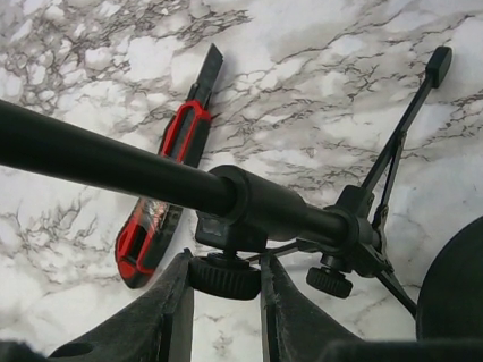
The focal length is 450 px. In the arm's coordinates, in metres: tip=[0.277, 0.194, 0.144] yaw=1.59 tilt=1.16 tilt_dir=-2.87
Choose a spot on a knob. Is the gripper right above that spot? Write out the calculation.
Knob: pixel (225, 277)
Spot straight below the gripper: (316, 278)
Gap right in the image: about 0.012 m (as if seen from straight overhead; perspective puts the point's pixel left of the landing spot)
Gap up in the image: about -0.004 m
Image right, in the arm's axes = (cos(yaw), sin(yaw)) = (cos(1.59), sin(1.59)) = (-0.019, 1.000)
Image up, in the arm's axes = (-sin(yaw), cos(yaw)) = (-1.000, -0.019)
Move = gap right * image right + gap up * image up = 0.012 * (-0.019, 1.000) + (-0.004) * (-1.000, -0.019) = (0.004, 0.012) m
Target = tip + move = (0.277, 0.194) + (0.004, 0.012) = (0.281, 0.206) m
Distance to move = sqrt(0.004^2 + 0.012^2) = 0.013 m
Lined up (within 0.02 m)? 0.013 < 0.02, so yes
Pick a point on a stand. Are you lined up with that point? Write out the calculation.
Stand: pixel (268, 211)
Spot straight below the gripper: (316, 278)
Gap right in the image: about 0.023 m (as if seen from straight overhead; perspective puts the point's pixel left of the landing spot)
Gap up in the image: about 0.014 m
Image right, in the arm's axes = (cos(yaw), sin(yaw)) = (cos(1.59), sin(1.59)) = (-0.019, 1.000)
Image up, in the arm's axes = (-sin(yaw), cos(yaw)) = (-1.000, -0.019)
Move = gap right * image right + gap up * image up = 0.023 * (-0.019, 1.000) + 0.014 * (-1.000, -0.019) = (-0.014, 0.023) m
Target = tip + move = (0.277, 0.194) + (-0.014, 0.023) = (0.263, 0.217) m
Distance to move = sqrt((-0.014)^2 + 0.023^2) = 0.027 m
Lined up (within 0.02 m)? 0.027 >= 0.02, so no
